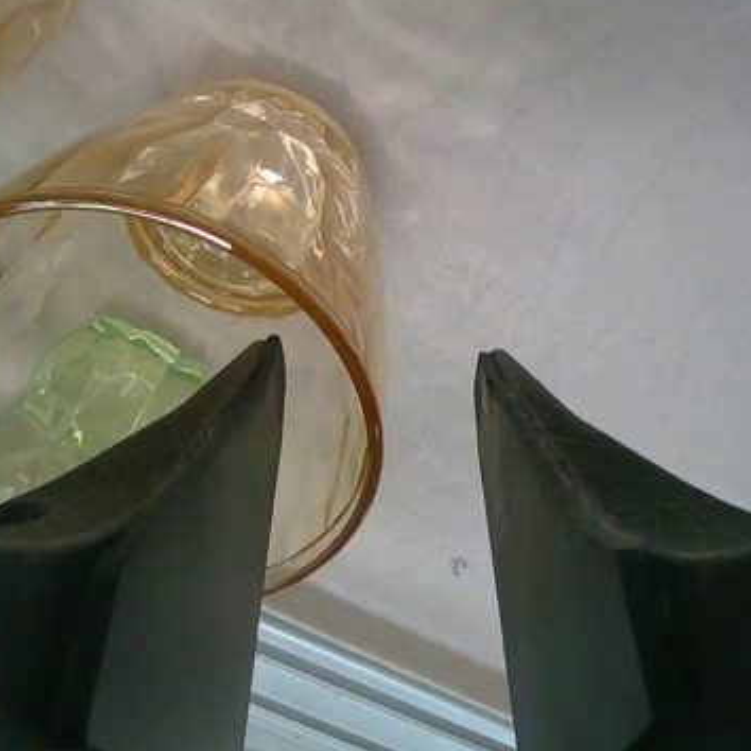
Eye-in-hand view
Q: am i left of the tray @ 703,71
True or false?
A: true
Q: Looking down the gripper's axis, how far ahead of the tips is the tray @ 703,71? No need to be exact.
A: 7cm
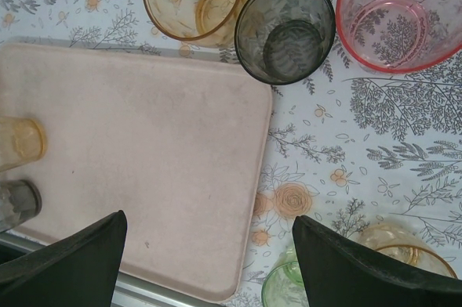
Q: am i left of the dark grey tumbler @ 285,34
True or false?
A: true
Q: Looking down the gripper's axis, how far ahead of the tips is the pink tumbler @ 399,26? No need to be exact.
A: 19cm
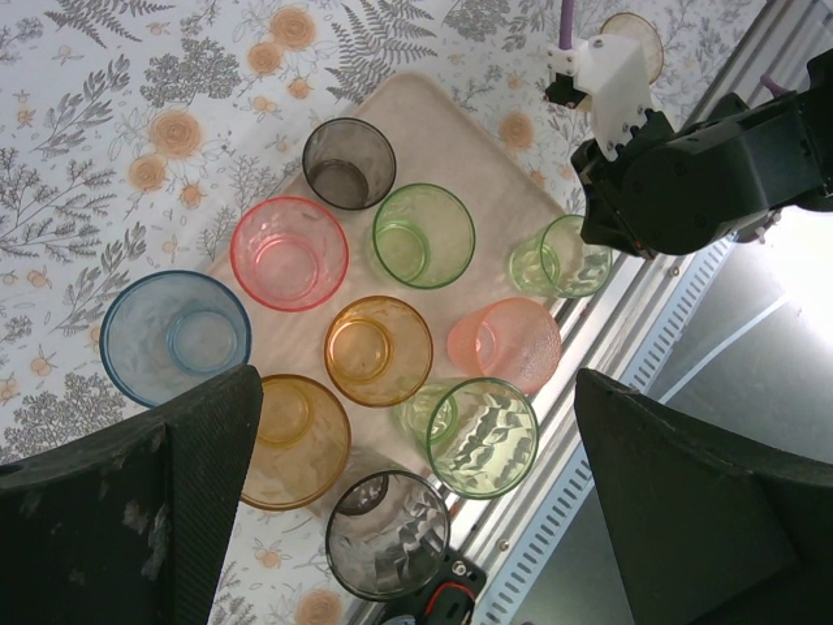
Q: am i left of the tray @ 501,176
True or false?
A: true
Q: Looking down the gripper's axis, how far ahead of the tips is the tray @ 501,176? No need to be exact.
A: 36cm
